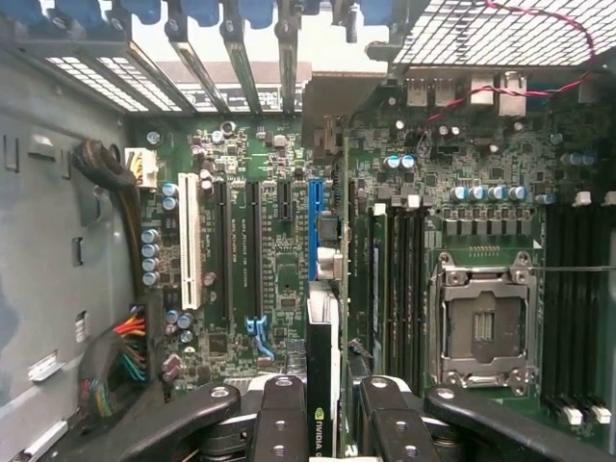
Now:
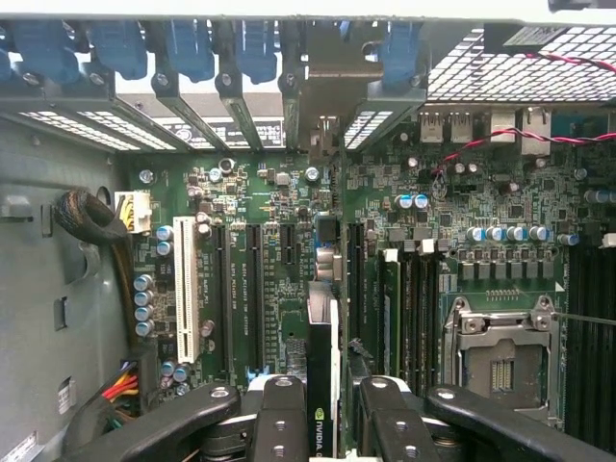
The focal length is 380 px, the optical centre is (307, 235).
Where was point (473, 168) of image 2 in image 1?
[455, 131]
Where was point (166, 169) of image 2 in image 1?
[172, 131]
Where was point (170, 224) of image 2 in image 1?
[175, 182]
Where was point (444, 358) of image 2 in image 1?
[429, 309]
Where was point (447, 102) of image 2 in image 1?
[430, 65]
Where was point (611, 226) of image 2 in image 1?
[585, 187]
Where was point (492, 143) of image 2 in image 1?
[473, 106]
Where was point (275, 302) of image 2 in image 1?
[272, 256]
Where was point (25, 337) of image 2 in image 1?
[48, 264]
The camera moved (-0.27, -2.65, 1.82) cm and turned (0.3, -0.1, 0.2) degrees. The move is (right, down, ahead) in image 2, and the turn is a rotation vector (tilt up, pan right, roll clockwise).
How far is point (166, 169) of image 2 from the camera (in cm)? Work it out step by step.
Match in image 1: (172, 131)
Lens distortion: small
Without the rotation = (172, 131) rotated by (-0.3, 0.1, -0.2) degrees = (173, 134)
Disparity in y = 134 - 169 = -35 px
Pixels from centre = 134 - 235 = -101 px
Depth = (focal length · move down - pixels from centre · move ahead) / disparity = (380 · (-2.65) - (-101) · 1.82) / (-35) = (-1007 - (-183.82)) / (-35) = -823.18 / (-35) = 23.5 cm
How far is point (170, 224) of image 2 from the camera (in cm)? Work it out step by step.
Match in image 1: (175, 182)
Lens distortion: small
Without the rotation = (175, 182) rotated by (-0.3, 0.1, -0.2) degrees = (176, 185)
Disparity in y = 185 - 224 = -39 px
Pixels from centre = 185 - 235 = -50 px
Depth = (focal length · move down - pixels from centre · move ahead) / disparity = (380 · (-2.65) - (-50) · 1.82) / (-39) = (-1007 - (-91)) / (-39) = -916 / (-39) = 23.5 cm
